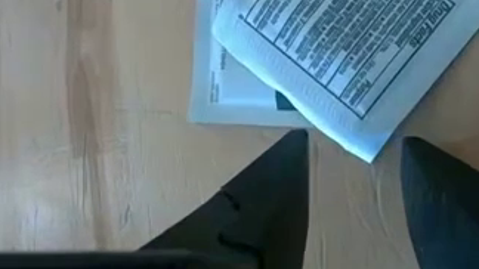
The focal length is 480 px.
To bring the jaws onto the white towelette packet at [358, 11] vertically in the wrist view, the gripper should travel 0.029 m up.
To be in line with the white towelette packet at [358, 11], the fingertips should slide 0.002 m to the right.
Along the tool axis, the white towelette packet at [358, 11] sits beyond the tool tip by 0.019 m.
